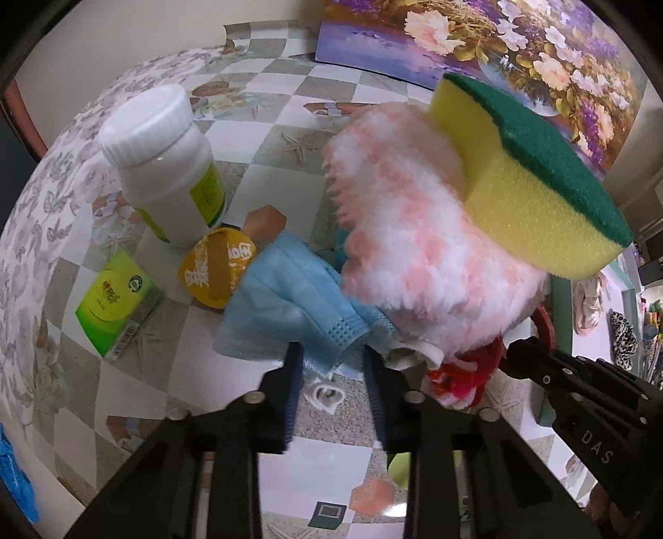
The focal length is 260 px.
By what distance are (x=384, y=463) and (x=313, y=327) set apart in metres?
0.11

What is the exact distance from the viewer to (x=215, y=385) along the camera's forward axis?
0.442 feet

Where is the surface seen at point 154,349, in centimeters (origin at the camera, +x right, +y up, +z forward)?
(-11.6, -4.3, 13.5)

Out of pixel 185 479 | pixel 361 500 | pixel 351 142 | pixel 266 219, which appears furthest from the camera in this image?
pixel 266 219

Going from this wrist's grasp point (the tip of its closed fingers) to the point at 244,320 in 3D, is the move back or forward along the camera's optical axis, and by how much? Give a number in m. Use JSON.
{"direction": "back", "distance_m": 0.023}

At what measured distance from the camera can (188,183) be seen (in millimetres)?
109

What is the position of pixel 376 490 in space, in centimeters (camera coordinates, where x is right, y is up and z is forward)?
(3.0, -13.3, 12.3)

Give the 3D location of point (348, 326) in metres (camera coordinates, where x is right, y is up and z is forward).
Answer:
(0.007, -0.016, 0.098)

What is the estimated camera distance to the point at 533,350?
0.375 feet

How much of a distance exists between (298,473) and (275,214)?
17.5cm

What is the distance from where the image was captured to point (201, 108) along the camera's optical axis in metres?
0.21

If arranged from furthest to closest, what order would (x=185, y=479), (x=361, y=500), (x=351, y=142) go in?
(x=361, y=500)
(x=351, y=142)
(x=185, y=479)

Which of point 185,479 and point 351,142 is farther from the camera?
point 351,142

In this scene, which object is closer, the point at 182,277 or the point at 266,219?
the point at 182,277

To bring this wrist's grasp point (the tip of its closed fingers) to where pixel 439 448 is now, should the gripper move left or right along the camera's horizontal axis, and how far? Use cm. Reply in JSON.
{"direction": "right", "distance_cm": 3.0}

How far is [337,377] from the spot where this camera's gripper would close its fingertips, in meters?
0.03

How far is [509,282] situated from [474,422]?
4.6 centimetres

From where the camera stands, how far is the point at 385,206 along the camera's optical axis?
0.06 metres

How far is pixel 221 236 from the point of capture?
0.486ft

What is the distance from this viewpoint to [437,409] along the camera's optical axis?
0.07 metres

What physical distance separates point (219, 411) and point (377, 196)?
8.1 cm

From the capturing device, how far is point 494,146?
47 millimetres

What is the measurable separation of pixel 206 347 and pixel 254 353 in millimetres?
48

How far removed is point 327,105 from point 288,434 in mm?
289

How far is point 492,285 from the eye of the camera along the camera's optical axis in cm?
6.1

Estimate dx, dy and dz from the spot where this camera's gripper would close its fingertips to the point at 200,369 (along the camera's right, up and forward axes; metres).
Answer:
(-0.080, -0.017, 0.006)

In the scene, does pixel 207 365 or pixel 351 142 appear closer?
pixel 351 142
